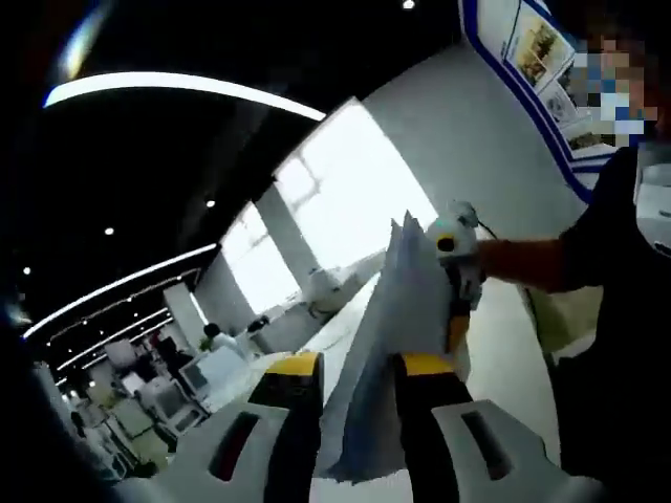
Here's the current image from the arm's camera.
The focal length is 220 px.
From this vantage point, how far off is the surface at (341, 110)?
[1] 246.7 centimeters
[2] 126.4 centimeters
[1]
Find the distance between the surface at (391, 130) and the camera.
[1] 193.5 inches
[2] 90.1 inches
[2]
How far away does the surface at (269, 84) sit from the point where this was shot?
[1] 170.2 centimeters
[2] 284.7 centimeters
[1]
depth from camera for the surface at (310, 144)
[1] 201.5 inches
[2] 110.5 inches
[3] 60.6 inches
[2]
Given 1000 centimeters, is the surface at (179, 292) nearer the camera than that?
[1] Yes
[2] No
[1]
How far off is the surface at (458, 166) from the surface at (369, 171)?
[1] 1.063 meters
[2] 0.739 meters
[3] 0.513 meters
[1]
